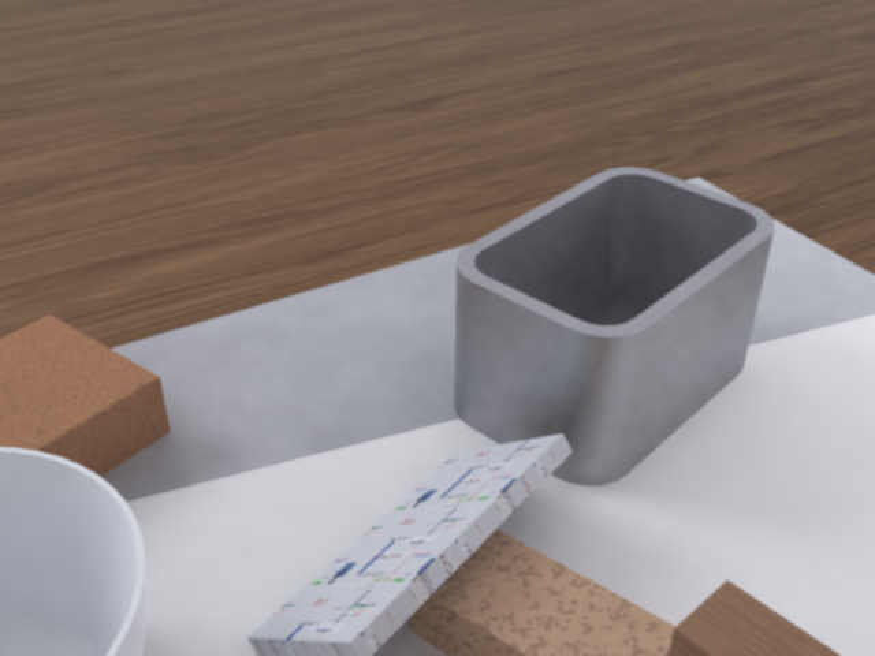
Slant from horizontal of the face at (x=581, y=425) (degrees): 90
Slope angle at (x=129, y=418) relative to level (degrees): 90
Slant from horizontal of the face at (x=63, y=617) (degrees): 64
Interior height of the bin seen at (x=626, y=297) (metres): 0.079
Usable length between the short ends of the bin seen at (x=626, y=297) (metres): 0.144
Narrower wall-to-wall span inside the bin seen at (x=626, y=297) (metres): 0.088
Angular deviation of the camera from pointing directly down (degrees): 55
